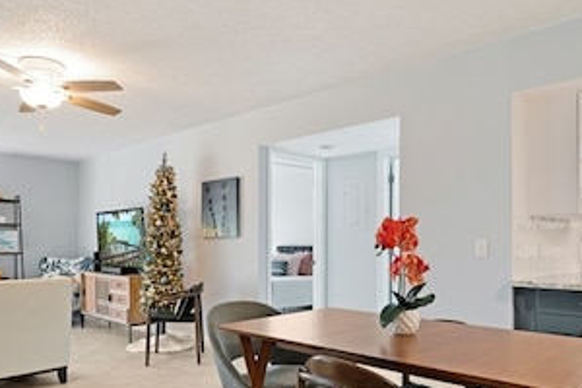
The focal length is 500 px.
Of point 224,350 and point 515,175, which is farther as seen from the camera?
point 515,175

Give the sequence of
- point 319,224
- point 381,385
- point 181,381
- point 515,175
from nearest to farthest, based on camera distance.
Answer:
1. point 381,385
2. point 515,175
3. point 181,381
4. point 319,224

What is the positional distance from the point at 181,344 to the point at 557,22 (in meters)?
4.49

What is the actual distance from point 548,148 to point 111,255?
18.6ft

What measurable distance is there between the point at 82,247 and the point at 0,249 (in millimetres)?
1171

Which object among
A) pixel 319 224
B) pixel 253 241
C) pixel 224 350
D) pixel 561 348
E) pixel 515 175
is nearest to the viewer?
pixel 561 348

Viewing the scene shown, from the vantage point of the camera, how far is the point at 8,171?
7.44 m

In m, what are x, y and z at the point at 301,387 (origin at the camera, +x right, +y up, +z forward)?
(0.04, -0.71, 1.76)

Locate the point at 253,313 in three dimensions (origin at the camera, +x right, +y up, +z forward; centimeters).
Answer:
(-21, -68, 275)

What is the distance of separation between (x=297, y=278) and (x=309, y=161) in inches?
57.5

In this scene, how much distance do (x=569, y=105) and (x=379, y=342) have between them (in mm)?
2236

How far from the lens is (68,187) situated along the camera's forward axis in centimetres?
806

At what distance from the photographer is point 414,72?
382 centimetres

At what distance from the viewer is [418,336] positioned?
6.63ft

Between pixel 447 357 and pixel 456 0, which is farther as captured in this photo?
pixel 456 0

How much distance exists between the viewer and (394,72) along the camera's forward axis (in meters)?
3.95

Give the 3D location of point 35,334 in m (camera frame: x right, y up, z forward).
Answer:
(-2.00, -1.12, 3.80)

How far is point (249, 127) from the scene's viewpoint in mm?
5208

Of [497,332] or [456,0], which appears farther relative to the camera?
[456,0]

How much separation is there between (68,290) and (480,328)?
322 centimetres

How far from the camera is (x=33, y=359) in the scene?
12.4ft

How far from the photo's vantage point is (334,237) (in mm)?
6068

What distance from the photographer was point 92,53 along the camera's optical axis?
3.54 metres
